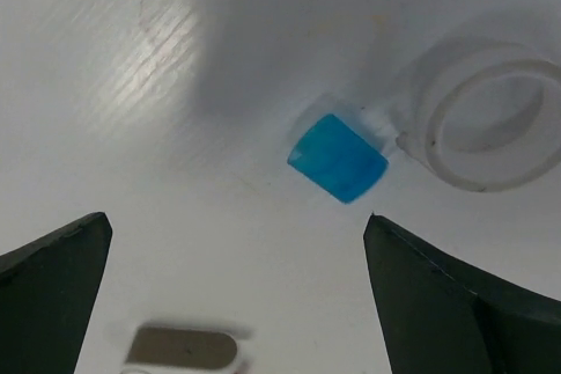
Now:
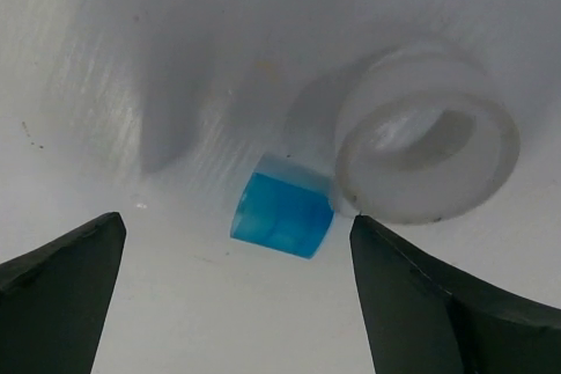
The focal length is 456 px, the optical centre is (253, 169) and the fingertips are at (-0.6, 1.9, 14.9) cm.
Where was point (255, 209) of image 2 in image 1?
[316, 146]
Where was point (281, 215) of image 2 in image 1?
[341, 156]
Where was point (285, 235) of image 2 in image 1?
[334, 177]
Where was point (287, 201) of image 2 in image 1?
[347, 147]
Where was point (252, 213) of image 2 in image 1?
[313, 149]
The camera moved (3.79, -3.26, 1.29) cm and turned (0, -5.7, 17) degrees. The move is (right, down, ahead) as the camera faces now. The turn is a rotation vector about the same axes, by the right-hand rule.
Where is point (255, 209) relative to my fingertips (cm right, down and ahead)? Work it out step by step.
In image 1: (316, 146)
Lens distortion: small
With the camera's turn undone = (316, 146) rotated by (0, 5.7, -17) degrees = (353, 121)
Shift in x = 353 - 255 = 98 px
Pixels from centre = 353 - 253 = 100 px
Depth = (focal length * move right - pixels from centre * move ahead) / shift = (456 * 3.79 - 100 * 1.29) / 98 = (1728.24 - 129) / 98 = 1599.24 / 98 = 16.3 cm
Right of the camera = (x - centre x) * depth / focal length = (255 - 253) * 16.3 / 456 = 0.1 cm
Down from the camera = (y - centre y) * depth / focal length = (209 - 169) * 16.3 / 456 = 1.4 cm
From the fingertips = (right, down, depth) - fingertips = (0.1, 1.4, 16.3) - (-0.6, 1.9, 14.9) = (0.7, -0.5, 1.4) cm
Between the fingers? maybe
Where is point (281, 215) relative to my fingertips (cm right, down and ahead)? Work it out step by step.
In image 1: (341, 156)
Lens distortion: small
With the camera's turn undone = (341, 156) rotated by (0, 5.7, -17) degrees = (381, 123)
Shift in x = 381 - 281 = 100 px
Pixels from centre = 381 - 253 = 128 px
Depth = (focal length * move right - pixels from centre * move ahead) / shift = (456 * 3.79 - 128 * 1.29) / 100 = (1728.24 - 165.12) / 100 = 1563.12 / 100 = 15.6 cm
Right of the camera = (x - centre x) * depth / focal length = (281 - 253) * 15.6 / 456 = 1.0 cm
Down from the camera = (y - centre y) * depth / focal length = (215 - 169) * 15.6 / 456 = 1.6 cm
From the fingertips = (right, down, depth) - fingertips = (1.0, 1.6, 15.6) - (-0.6, 1.9, 14.9) = (1.6, -0.3, 0.7) cm
Between the fingers? maybe
